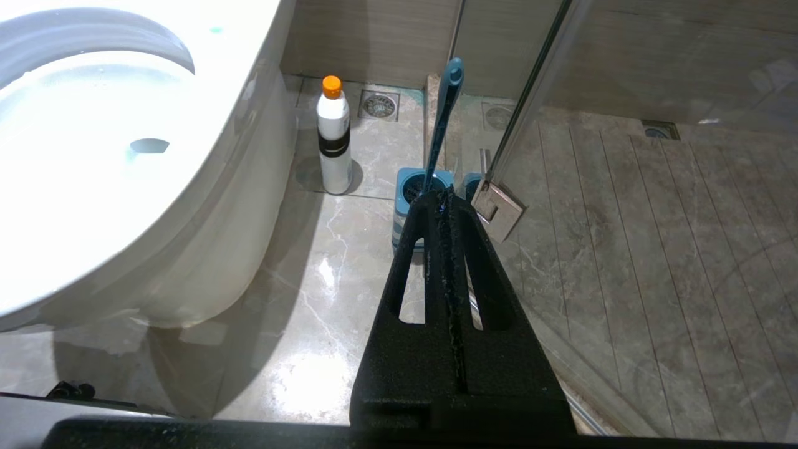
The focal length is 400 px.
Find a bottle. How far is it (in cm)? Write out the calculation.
Pixel: (333, 137)
Endpoints: (318, 135), (350, 134)
Apparent size = √((350 − 318)² + (135 − 134)²) = 32 px
True size ≈ 6.0 cm
Depth = focal length × true size / apparent size = 400 × 6.0 / 32 = 75.0 cm
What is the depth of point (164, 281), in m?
0.509
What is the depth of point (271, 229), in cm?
86.3
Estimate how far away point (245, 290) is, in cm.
78.8
